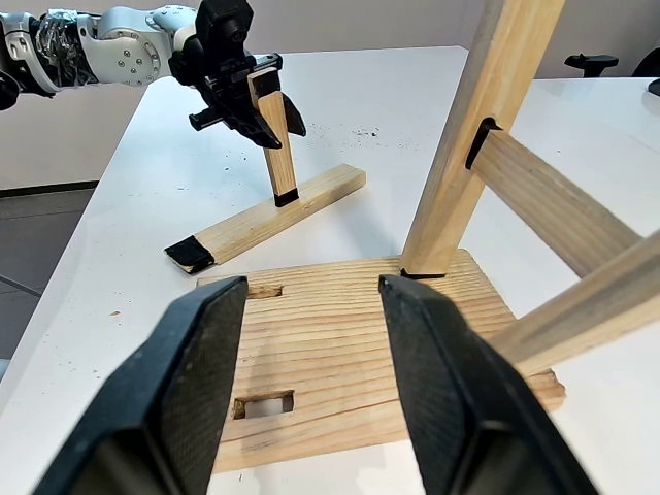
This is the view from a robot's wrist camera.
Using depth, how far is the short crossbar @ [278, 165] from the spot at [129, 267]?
6.6 in

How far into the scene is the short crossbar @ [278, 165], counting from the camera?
12.2 in

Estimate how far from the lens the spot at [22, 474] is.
7.0 in

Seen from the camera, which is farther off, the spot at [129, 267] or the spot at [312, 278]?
The spot at [129, 267]

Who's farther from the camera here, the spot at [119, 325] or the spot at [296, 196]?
The spot at [296, 196]

